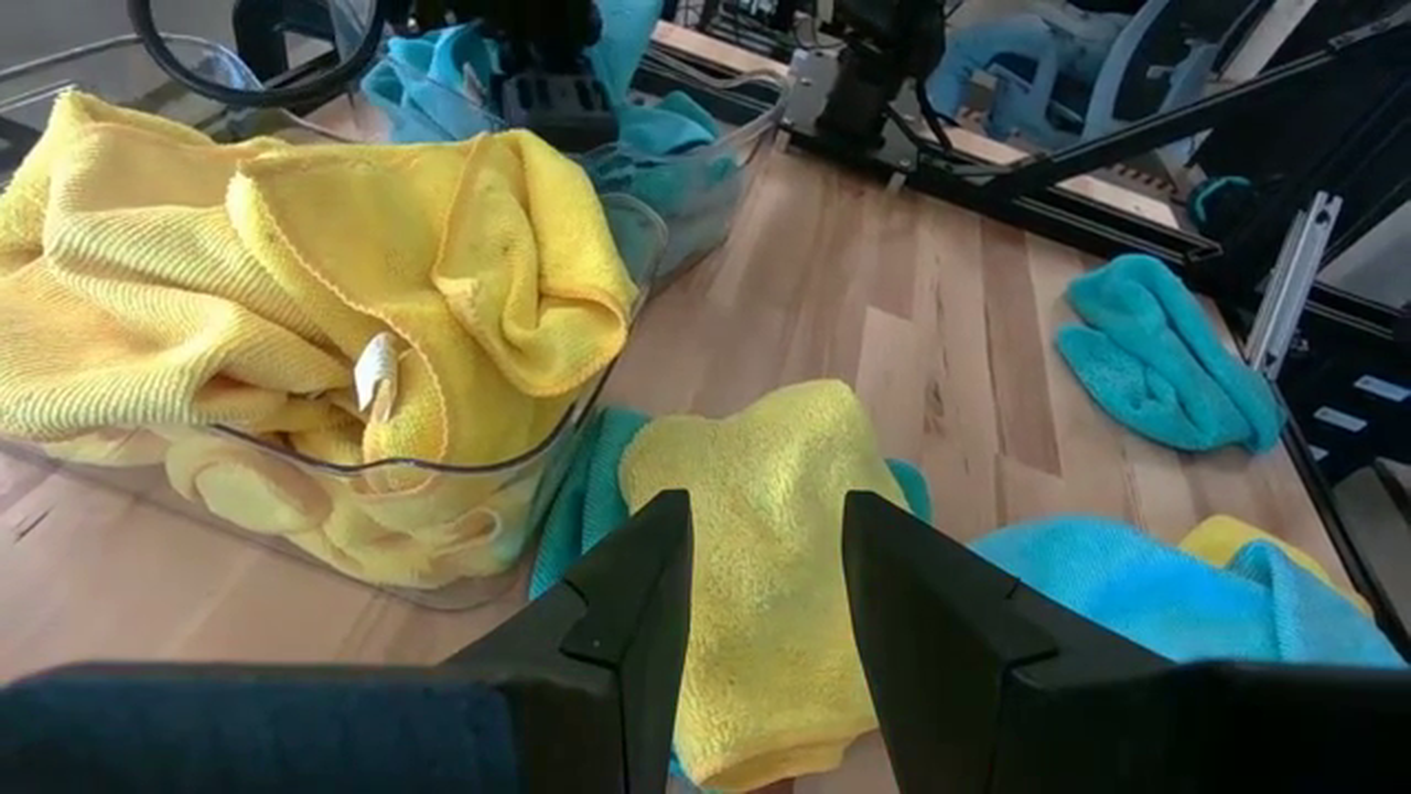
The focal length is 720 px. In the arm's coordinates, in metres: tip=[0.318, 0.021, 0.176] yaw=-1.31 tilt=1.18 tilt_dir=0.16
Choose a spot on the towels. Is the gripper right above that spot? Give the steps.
Towels: at (267, 290)
Where the gripper would land: below the image
Gap right in the image ≈ -0.134 m
Gap up in the image ≈ 0.117 m
Image right, in the arm's axes = (cos(yaw), sin(yaw)) = (cos(-1.31), sin(-1.31)) = (0.258, -0.966)
Image up, in the arm's axes = (-sin(yaw), cos(yaw)) = (0.966, 0.258)
Move = gap right × image right + gap up × image up = -0.134 × (0.258, -0.966) + 0.117 × (0.966, 0.258) = (0.078, 0.160) m
New position = tip + move = (0.318, 0.021) + (0.078, 0.160) = (0.396, 0.181) m
Distance to move = √(0.078² + 0.160²) = 0.178 m
Lined up (within 0.02 m)? 0.178 ≥ 0.02, so no
